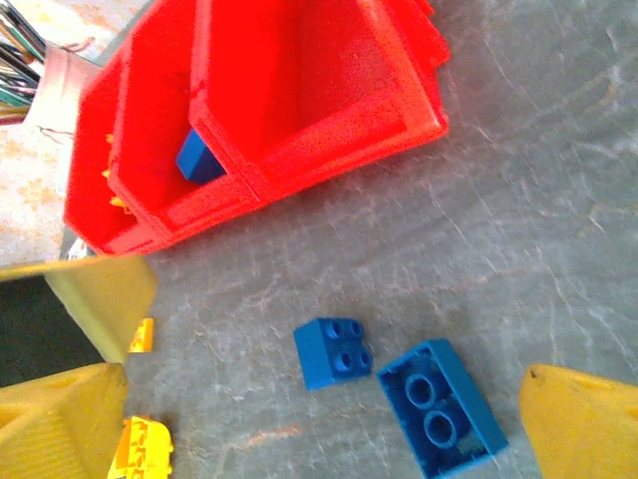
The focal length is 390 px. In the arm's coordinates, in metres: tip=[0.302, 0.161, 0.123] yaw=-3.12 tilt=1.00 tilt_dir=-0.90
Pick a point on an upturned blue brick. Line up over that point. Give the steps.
Upturned blue brick: at (441, 407)
Spot straight below the gripper: (492, 366)
Error right in the image ~ -0.016 m
Error up in the image ~ -0.017 m
Image right, in the arm's axes = (cos(yaw), sin(yaw)) = (cos(-3.12), sin(-3.12)) = (-1.000, -0.022)
Image up, in the arm's axes = (-sin(yaw), cos(yaw)) = (0.022, -1.000)
Move = error right * image right + error up * image up = -0.016 * (-1.000, -0.022) + (-0.017) * (0.022, -1.000) = (0.016, 0.017) m
Goal = tip + move = (0.302, 0.161) + (0.016, 0.017) = (0.318, 0.178) m
Distance to move = sqrt(0.016**2 + 0.017**2) = 0.023 m
Lined up to begin with (within 0.02 m)? 0.023 >= 0.02, so no
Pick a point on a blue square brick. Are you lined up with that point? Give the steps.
Blue square brick: at (334, 351)
Spot straight below the gripper: (492, 366)
Error right in the image ~ -0.067 m
Error up in the image ~ 0.006 m
Image right, in the arm's axes = (cos(yaw), sin(yaw)) = (cos(-3.12), sin(-3.12)) = (-1.000, -0.022)
Image up, in the arm's axes = (-sin(yaw), cos(yaw)) = (0.022, -1.000)
Move = error right * image right + error up * image up = -0.067 * (-1.000, -0.022) + 0.006 * (0.022, -1.000) = (0.067, -0.005) m
Goal = tip + move = (0.302, 0.161) + (0.067, -0.005) = (0.369, 0.156) m
Distance to move = sqrt(0.067**2 + (-0.005)**2) = 0.067 m
Lined up (within 0.02 m)? 0.067 >= 0.02, so no
